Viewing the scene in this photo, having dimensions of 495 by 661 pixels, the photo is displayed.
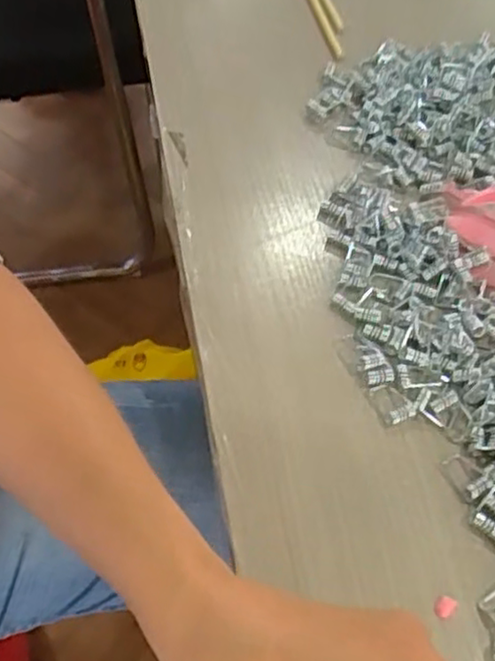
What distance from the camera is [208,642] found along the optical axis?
7.99 inches

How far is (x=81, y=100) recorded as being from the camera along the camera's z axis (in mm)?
1343

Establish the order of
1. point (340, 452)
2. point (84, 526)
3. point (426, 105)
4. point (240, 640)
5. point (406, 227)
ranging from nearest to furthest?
point (240, 640)
point (84, 526)
point (340, 452)
point (406, 227)
point (426, 105)

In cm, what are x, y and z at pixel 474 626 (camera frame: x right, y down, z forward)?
(9.7, 12.7, 28.6)

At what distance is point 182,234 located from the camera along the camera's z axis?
0.383 m

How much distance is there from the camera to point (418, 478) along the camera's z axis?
0.323 meters

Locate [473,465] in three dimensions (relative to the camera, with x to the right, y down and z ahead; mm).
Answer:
(106, 65, 325)

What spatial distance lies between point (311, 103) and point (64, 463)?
29.2cm

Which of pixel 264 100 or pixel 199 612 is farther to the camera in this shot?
pixel 264 100

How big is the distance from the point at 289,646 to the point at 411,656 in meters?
0.037

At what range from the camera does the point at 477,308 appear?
366mm

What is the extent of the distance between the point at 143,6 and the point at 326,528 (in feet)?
1.297

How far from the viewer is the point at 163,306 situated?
1.212 m

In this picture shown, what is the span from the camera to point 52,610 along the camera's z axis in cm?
40.2

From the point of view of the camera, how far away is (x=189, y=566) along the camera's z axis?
0.728ft

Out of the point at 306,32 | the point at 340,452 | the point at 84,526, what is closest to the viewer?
the point at 84,526

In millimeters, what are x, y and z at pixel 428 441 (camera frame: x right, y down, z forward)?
(87, 55, 333)

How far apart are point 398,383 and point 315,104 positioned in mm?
195

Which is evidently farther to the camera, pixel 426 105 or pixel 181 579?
pixel 426 105

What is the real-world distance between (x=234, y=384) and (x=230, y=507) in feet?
0.208

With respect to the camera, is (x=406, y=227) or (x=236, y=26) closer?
(x=406, y=227)

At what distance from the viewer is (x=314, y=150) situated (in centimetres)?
42.9

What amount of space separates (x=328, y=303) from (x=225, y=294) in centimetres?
5.5
